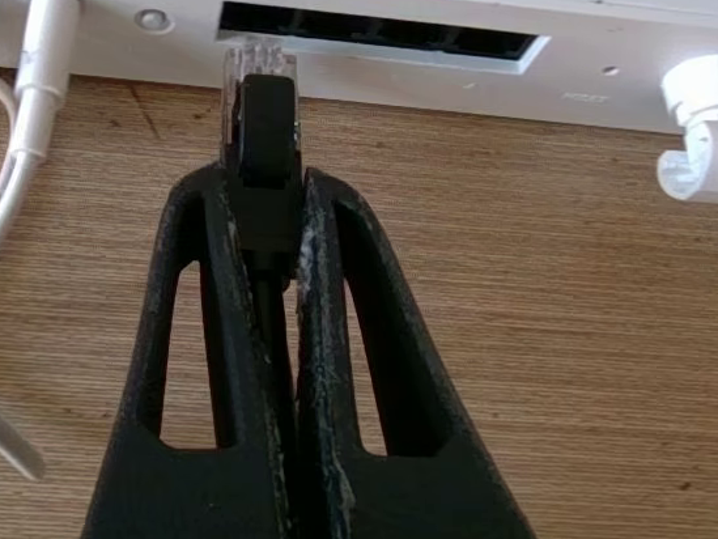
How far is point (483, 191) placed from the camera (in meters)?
0.171

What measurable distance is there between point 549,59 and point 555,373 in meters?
0.056

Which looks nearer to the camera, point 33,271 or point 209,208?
point 209,208

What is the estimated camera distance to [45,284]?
142 mm

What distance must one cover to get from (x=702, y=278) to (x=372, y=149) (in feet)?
0.219

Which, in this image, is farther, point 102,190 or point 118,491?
point 102,190

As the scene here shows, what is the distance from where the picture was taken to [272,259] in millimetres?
113

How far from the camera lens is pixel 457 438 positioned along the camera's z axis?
8.7 centimetres

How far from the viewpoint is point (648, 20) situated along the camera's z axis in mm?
150

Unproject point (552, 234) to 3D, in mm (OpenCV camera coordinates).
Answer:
(35, -7, 172)

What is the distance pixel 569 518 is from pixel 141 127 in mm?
101

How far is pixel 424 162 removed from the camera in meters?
0.170

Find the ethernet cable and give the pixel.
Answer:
(263, 124)

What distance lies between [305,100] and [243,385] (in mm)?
91

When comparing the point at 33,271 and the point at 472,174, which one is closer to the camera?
the point at 33,271

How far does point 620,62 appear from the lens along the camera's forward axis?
161 millimetres

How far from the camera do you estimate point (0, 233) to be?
0.401ft

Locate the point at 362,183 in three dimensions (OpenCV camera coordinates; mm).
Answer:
(0, -16, 165)
